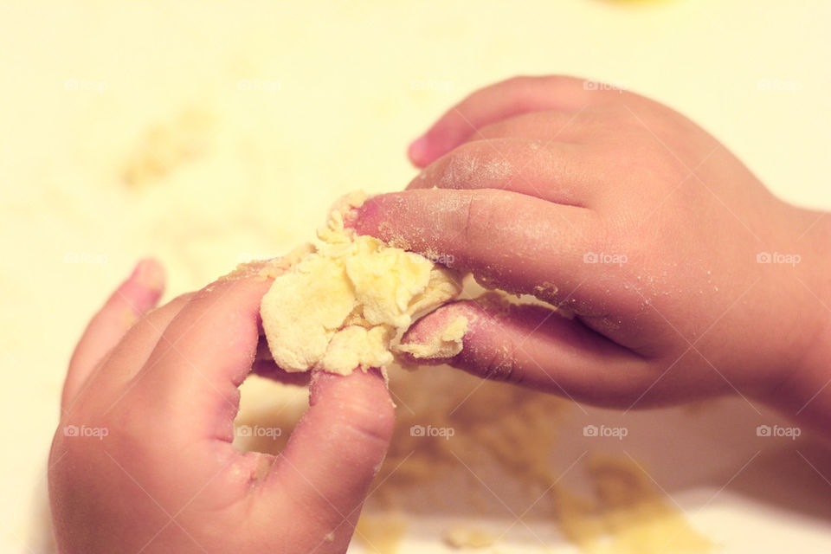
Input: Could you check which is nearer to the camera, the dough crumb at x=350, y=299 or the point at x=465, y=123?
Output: the dough crumb at x=350, y=299
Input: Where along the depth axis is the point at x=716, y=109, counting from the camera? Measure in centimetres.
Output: 23.4 cm
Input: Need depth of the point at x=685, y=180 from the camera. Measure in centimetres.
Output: 17.4 cm
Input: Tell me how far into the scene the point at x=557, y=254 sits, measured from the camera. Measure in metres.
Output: 0.159 m
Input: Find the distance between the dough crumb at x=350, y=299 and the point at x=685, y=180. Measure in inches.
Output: 2.6 in
